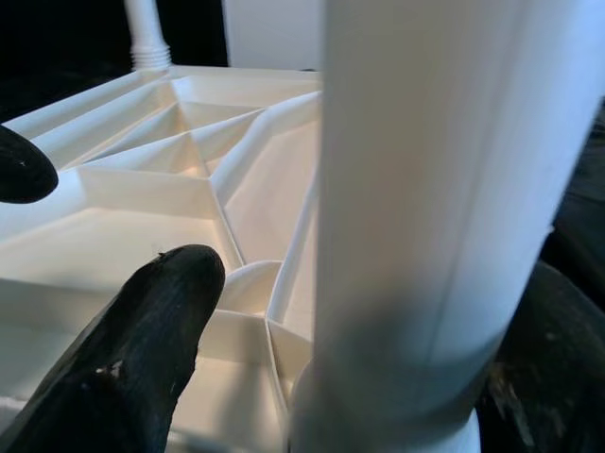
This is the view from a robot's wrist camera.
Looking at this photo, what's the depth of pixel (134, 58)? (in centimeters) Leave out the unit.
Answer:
52.2
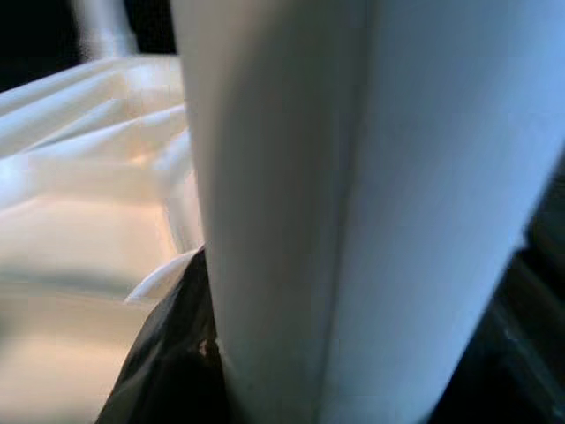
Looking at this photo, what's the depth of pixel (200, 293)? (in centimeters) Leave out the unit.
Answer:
6.5
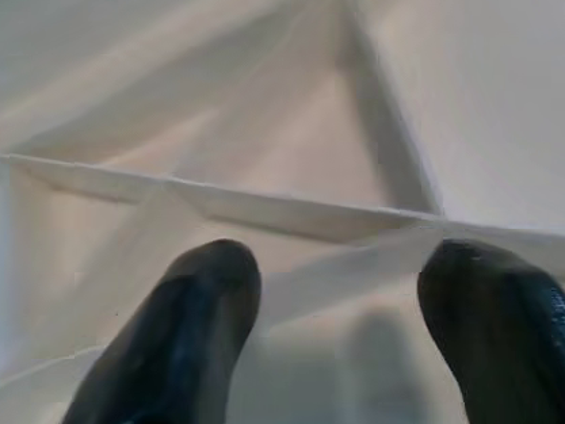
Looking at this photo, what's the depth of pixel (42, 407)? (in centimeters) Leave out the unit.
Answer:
17.2
